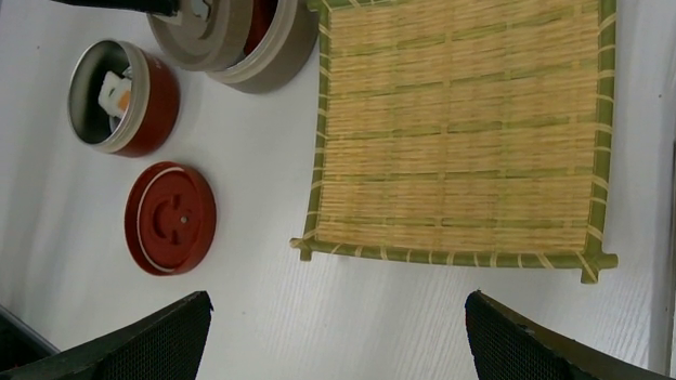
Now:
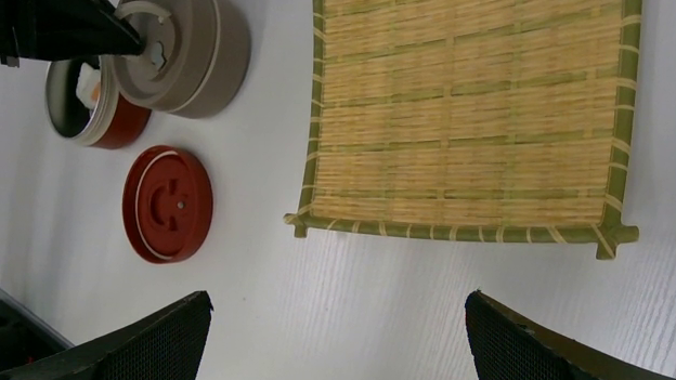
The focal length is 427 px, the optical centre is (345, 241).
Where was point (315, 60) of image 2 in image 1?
[321, 95]
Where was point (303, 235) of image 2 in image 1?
[308, 258]
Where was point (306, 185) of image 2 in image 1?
[310, 211]
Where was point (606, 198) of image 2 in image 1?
[588, 229]
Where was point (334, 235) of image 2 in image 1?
[336, 258]
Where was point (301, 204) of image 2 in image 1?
[306, 229]
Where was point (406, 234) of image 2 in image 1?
[406, 258]
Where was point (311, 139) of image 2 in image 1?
[316, 168]
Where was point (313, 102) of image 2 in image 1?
[318, 134]
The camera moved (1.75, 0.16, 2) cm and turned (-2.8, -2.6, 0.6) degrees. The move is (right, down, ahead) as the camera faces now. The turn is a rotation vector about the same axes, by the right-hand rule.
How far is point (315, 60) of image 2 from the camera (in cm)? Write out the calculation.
Same point in image 1: (321, 95)
Lens distortion: small
Without the rotation = (321, 95) rotated by (2.8, 2.6, -0.6) degrees = (338, 72)
Disparity in x = 338 - 315 = 23 px
Pixels from centre = 338 - 345 = -7 px
Depth = (focal length · move right - pixels from centre · move ahead) / disparity = (427 · 1.75 - (-7) · 2) / 23 = (747.25 - (-14)) / 23 = 761.25 / 23 = 33.1 cm
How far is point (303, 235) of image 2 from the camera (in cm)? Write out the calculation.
Same point in image 1: (308, 258)
Lens distortion: small
Without the rotation = (308, 258) rotated by (2.8, 2.6, -0.6) degrees = (328, 237)
Disparity in x = 328 - 303 = 25 px
Pixels from centre = 328 - 345 = -17 px
Depth = (focal length · move right - pixels from centre · move ahead) / disparity = (427 · 1.75 - (-17) · 2) / 25 = (747.25 - (-34)) / 25 = 781.25 / 25 = 31.2 cm
